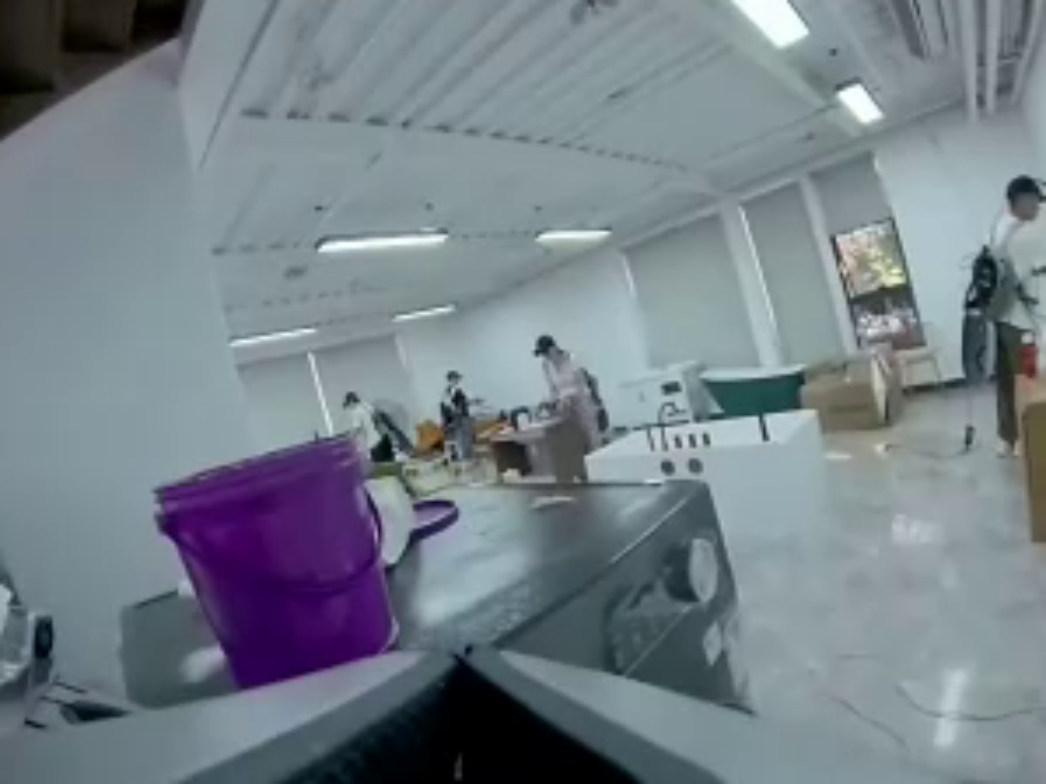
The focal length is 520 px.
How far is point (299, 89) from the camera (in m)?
2.298
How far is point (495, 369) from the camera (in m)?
4.985
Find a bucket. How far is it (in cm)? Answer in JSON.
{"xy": [274, 537], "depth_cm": 32.9}
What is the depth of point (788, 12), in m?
1.797
